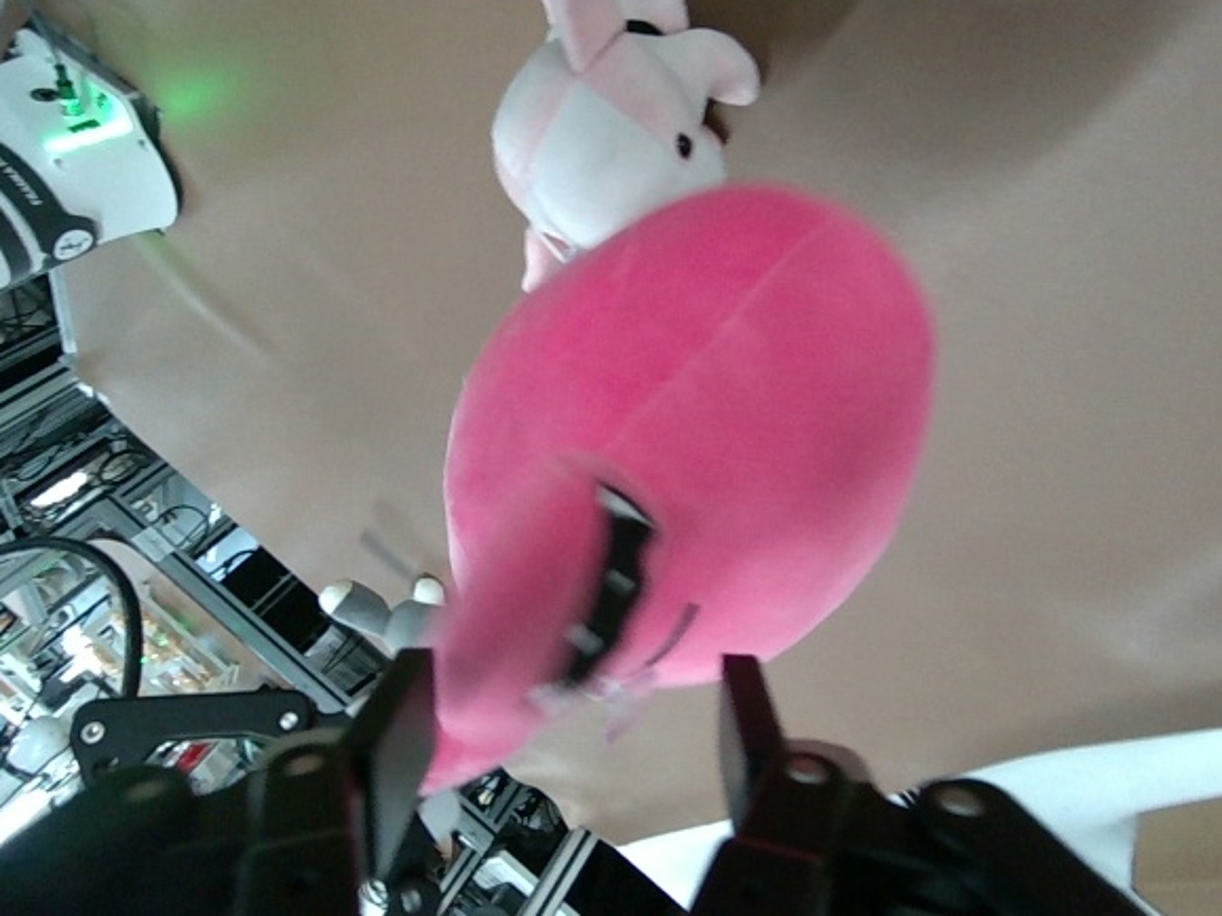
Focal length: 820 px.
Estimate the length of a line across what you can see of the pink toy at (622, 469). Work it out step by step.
Actual size ≈ 15.4 cm
Edges: (450, 539), (931, 345)
Size in the image = √((931 - 450)² + (539 - 345)²) = 519 px
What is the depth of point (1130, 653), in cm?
56.2
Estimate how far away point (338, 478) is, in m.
1.08
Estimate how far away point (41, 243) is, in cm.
72.3
